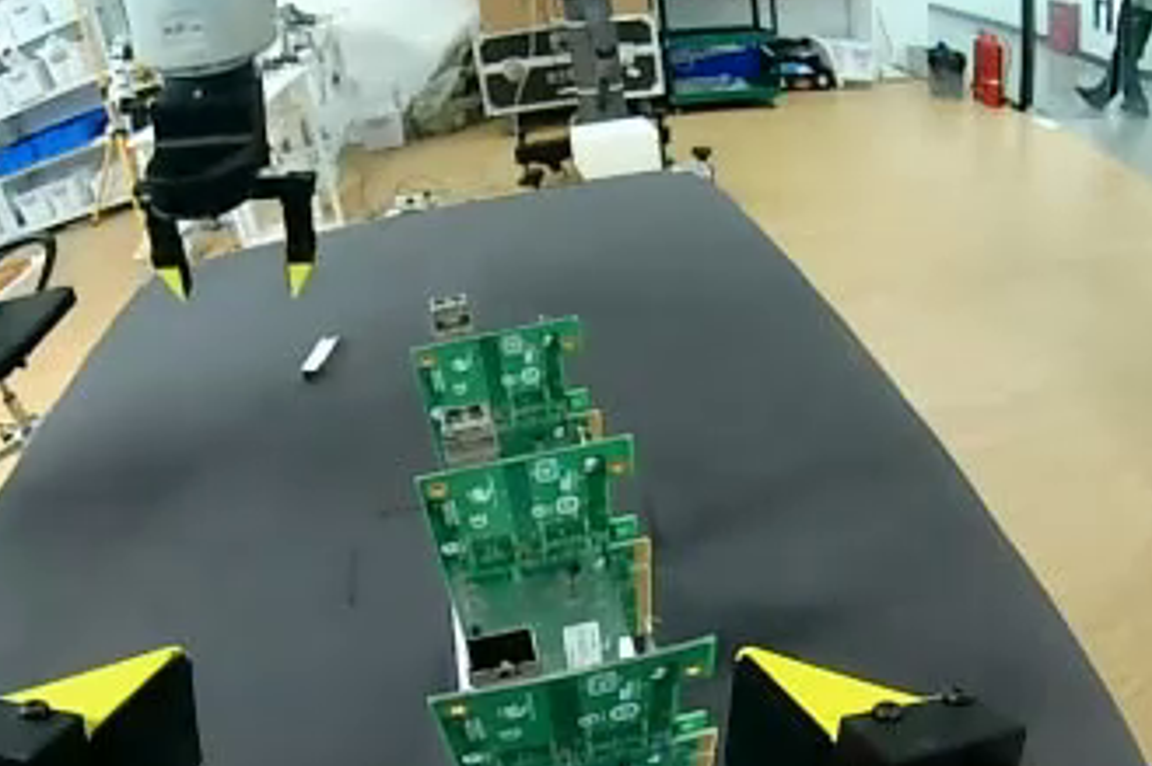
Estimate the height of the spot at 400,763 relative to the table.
0.0 cm.
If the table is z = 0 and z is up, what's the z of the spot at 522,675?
14.8 cm.
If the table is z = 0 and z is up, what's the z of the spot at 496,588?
9.6 cm.
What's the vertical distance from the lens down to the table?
28.3 cm.
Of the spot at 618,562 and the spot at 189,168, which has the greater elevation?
The spot at 189,168.
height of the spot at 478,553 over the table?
11.3 cm.
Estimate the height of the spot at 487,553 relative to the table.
11.2 cm.
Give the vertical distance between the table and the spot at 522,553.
10.9 cm.
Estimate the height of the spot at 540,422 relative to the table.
10.5 cm.
